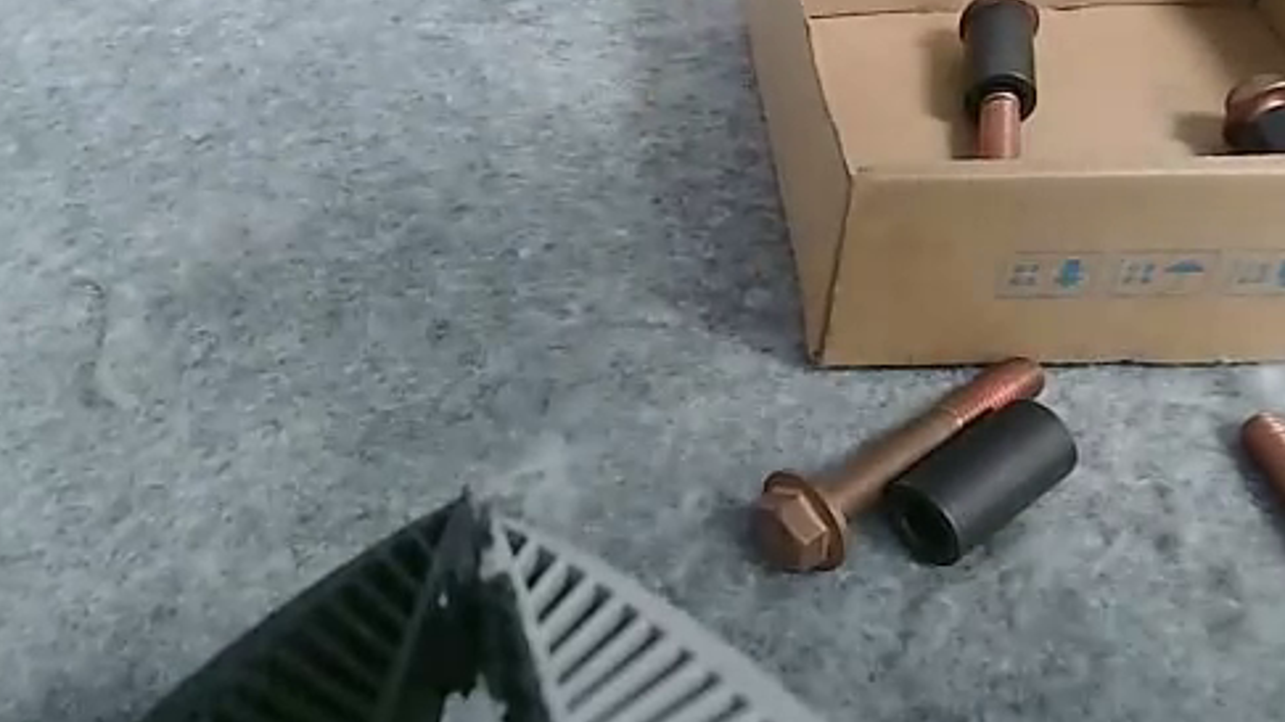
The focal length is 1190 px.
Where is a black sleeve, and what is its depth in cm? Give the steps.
Position in the image: (979, 482)
Endpoints: (902, 539), (1059, 421)
Size in the image = sqrt((1059 - 902)^2 + (539 - 421)^2) = 196 px
Real size: about 3.7 cm
Distance from the camera = focal length * real size / size in the image = 1190 * 3.7 / 196 = 22.5 cm
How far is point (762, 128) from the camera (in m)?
0.323
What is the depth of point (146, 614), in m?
0.223
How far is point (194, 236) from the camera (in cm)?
30.3
